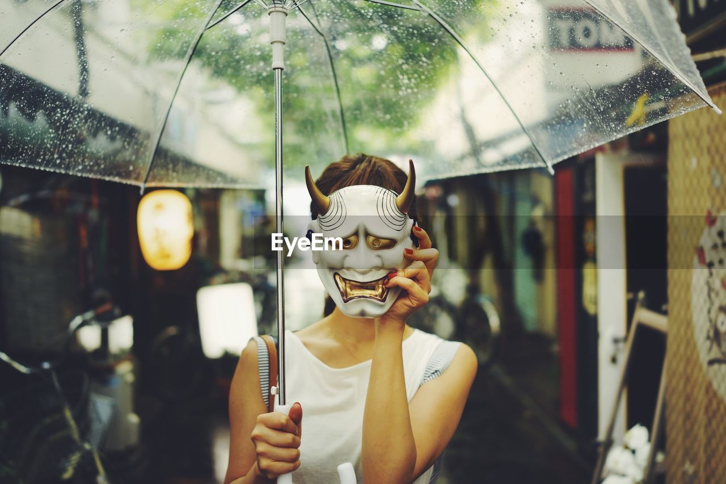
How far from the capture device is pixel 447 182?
44.2 ft

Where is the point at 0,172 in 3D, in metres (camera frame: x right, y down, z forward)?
(-3.13, -0.60, 5.15)

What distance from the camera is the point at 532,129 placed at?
2271 millimetres

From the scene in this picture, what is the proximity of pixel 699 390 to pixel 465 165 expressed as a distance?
6.45ft

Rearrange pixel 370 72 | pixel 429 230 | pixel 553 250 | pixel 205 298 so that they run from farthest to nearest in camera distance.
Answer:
pixel 553 250 → pixel 205 298 → pixel 370 72 → pixel 429 230

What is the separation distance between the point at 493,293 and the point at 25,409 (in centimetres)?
1053

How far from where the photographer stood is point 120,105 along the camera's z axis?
222cm

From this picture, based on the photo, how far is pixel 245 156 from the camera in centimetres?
295

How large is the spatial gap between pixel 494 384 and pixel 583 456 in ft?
8.94

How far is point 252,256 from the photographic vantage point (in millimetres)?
12703

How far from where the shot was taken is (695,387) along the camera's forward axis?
3346 millimetres

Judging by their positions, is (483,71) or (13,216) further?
(13,216)

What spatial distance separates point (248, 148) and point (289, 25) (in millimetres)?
846

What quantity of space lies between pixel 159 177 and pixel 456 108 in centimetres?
128

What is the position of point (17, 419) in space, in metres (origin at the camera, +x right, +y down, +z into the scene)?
(-2.41, 1.24, 4.16)

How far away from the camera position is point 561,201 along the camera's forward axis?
6.38 m

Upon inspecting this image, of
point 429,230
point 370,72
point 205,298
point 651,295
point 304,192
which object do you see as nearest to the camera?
point 429,230

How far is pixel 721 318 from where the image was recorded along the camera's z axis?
10.3 feet

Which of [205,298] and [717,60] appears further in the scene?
[205,298]

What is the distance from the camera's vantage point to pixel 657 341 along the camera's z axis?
15.1ft

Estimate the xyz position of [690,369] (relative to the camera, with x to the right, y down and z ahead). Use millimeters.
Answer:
(1861, 725, 3391)

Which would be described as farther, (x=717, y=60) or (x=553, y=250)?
(x=553, y=250)

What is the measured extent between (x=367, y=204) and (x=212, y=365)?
21.8ft
